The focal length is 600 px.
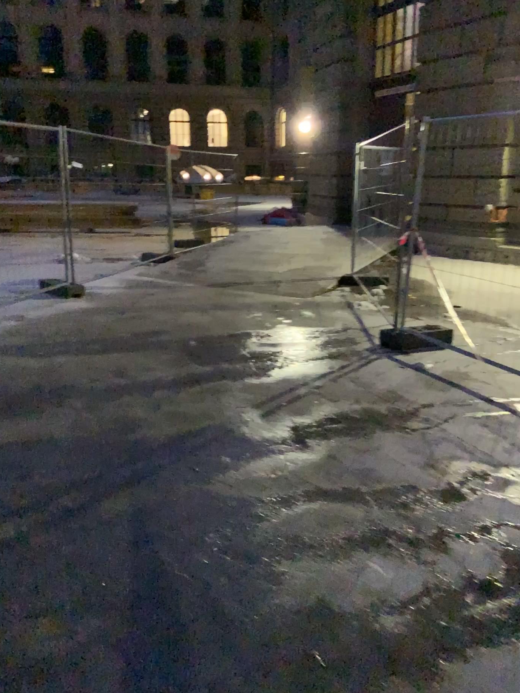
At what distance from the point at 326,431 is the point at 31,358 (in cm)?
255

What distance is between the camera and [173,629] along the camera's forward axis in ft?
6.62

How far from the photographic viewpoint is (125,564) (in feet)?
7.70

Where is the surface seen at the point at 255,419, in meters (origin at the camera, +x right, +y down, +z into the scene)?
(-0.03, 0.46, 3.78)

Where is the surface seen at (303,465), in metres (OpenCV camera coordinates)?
(0.23, 0.63, 3.20)

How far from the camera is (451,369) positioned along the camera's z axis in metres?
4.80

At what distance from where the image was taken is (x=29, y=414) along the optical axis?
3741mm

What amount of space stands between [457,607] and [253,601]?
2.40ft

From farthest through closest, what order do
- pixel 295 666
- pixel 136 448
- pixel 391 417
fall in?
pixel 391 417
pixel 136 448
pixel 295 666

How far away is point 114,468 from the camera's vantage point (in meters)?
3.11

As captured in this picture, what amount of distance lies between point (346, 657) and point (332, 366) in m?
2.99

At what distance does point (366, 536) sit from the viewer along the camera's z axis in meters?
2.59

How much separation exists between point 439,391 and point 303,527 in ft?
6.64

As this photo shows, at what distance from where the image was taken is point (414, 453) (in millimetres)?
3345

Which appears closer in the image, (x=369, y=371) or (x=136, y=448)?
(x=136, y=448)

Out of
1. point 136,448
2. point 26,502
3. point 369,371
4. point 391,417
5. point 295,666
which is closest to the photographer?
point 295,666

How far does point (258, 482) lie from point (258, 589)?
82 centimetres

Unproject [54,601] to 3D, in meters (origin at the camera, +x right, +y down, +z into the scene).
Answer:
(-0.72, 0.90, 2.14)

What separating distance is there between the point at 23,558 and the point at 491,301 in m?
3.58

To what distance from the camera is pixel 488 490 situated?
2967 millimetres

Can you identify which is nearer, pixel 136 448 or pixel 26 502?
pixel 26 502

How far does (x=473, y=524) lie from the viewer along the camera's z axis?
8.81 feet
